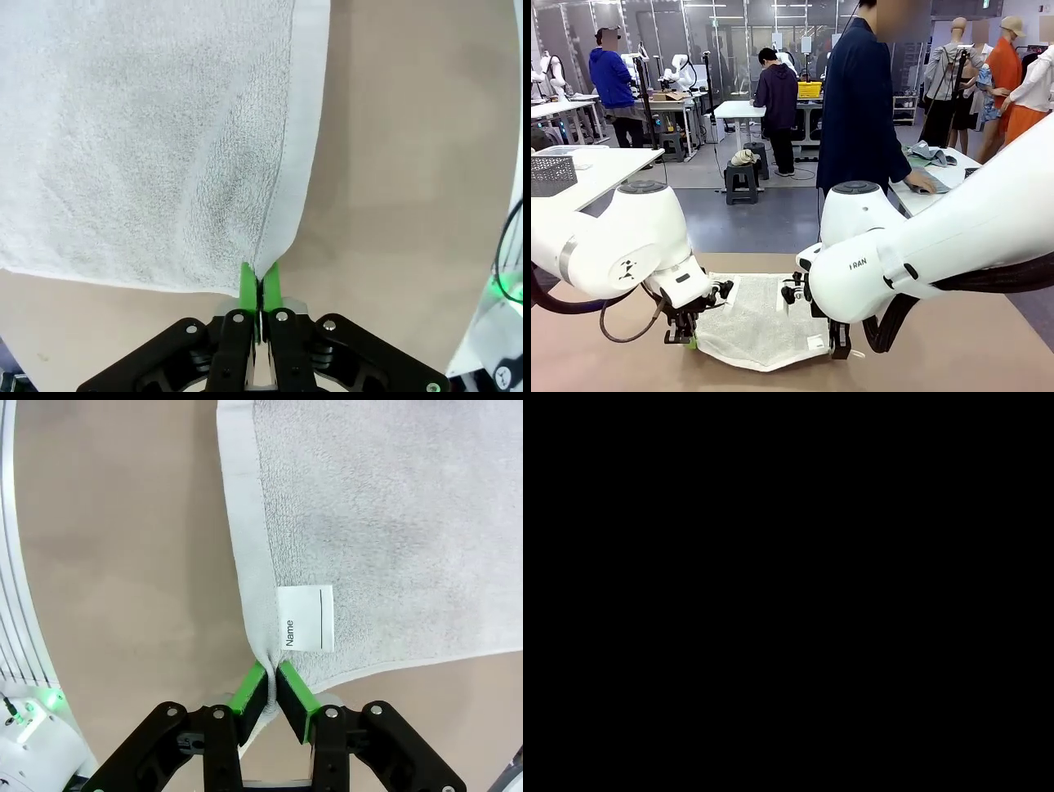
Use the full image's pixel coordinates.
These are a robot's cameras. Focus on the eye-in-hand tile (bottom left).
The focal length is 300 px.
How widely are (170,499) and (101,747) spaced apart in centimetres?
24.0

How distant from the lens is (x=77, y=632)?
0.614ft

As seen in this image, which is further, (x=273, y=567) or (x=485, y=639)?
(x=485, y=639)

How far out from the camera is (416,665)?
20.7 centimetres

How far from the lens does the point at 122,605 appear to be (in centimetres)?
18.0

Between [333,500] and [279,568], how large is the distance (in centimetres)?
5.0

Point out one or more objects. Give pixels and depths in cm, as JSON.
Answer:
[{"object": "white label", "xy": [307, 618], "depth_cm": 18.2}, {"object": "towel", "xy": [393, 522], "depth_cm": 16.5}]

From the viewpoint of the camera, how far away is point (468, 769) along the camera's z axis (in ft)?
0.944

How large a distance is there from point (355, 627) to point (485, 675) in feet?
0.537

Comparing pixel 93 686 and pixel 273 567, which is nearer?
pixel 273 567

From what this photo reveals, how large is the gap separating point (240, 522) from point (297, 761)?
8.35 inches

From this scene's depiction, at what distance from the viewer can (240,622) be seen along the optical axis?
0.614ft

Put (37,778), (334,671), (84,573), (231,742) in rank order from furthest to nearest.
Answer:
(37,778) → (334,671) → (84,573) → (231,742)

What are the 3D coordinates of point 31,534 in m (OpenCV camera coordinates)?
(-0.161, -0.048, 0.157)

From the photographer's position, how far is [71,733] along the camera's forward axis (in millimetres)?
385

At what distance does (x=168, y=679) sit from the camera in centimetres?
20.4

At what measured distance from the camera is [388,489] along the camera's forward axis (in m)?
0.157

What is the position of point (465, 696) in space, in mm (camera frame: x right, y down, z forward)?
(195, 90, 227)
